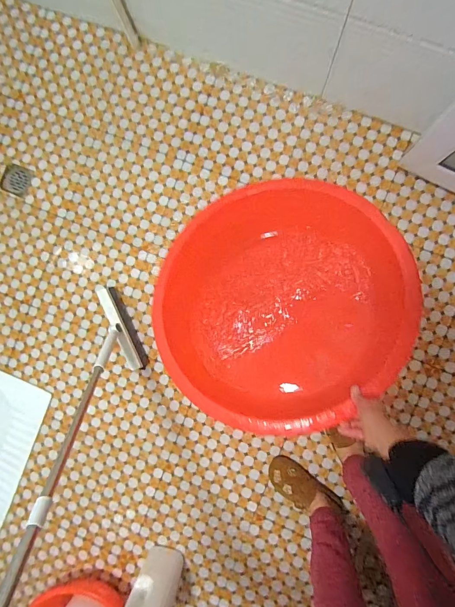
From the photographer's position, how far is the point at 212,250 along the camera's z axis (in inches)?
35.54

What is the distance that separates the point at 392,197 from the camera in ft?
3.032

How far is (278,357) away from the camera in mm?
875

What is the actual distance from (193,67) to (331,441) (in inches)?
46.35

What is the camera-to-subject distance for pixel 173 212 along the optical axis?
0.990m

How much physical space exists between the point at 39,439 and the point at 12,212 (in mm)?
725

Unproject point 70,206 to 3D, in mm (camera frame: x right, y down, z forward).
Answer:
(-500, -309, 1020)

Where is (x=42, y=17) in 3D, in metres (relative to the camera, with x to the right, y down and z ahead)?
(-0.582, -0.900, 1.007)

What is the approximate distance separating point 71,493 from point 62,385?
13.07 inches

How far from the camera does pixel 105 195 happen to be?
3.310 ft

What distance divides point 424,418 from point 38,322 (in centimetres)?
119.6

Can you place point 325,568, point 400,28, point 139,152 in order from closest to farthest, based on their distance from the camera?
point 325,568, point 400,28, point 139,152

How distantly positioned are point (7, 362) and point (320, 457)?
40.13 inches

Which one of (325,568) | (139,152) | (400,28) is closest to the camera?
(325,568)

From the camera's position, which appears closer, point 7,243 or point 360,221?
point 360,221

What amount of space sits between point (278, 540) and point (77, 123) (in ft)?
4.638

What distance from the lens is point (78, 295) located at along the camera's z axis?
1.016 metres

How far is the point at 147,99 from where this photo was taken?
99.4 cm

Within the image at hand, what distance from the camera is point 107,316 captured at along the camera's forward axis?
0.953 meters

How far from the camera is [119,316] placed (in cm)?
94.7

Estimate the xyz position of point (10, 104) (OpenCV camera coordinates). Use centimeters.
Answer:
(-69.7, -63.9, 102.8)

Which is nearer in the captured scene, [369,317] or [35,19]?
[369,317]

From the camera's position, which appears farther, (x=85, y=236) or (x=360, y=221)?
(x=85, y=236)
